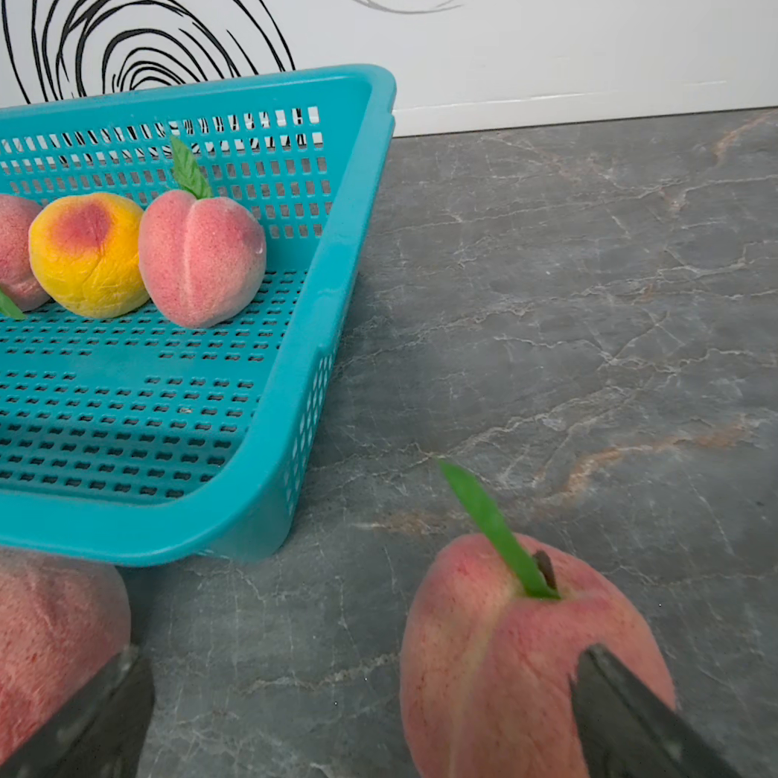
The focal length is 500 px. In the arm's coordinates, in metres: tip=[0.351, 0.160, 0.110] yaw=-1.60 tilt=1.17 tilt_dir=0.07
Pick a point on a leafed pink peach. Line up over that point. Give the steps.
Leafed pink peach: at (501, 661)
Where the gripper would land: (411, 671)
Error right in the image ≈ 0.024 m
Error up in the image ≈ 0.000 m
Image right, in the arm's axes = (cos(yaw), sin(yaw)) = (cos(-1.60), sin(-1.60)) = (-0.029, -1.000)
Image up, in the arm's axes = (-sin(yaw), cos(yaw)) = (1.000, -0.029)
Move = error right × image right + error up × image up = 0.024 × (-0.029, -1.000) + 0.000 × (1.000, -0.029) = (-0.001, -0.024) m
New position = tip + move = (0.351, 0.160) + (-0.001, -0.024) = (0.350, 0.136) m
Distance to move = √((-0.001)² + (-0.024)²) = 0.024 m
Lined up already (within 0.02 m)? 0.024 ≥ 0.02, so no
